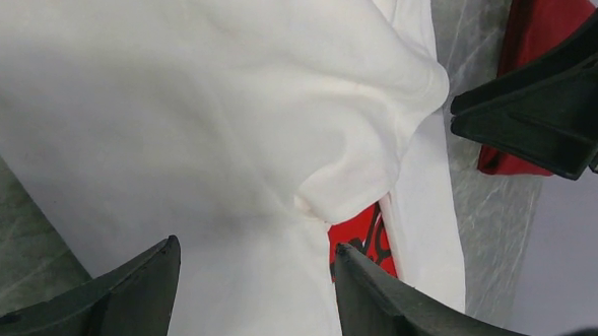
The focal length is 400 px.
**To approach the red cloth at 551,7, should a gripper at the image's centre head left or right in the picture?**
right

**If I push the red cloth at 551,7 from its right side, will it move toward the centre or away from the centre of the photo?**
toward the centre

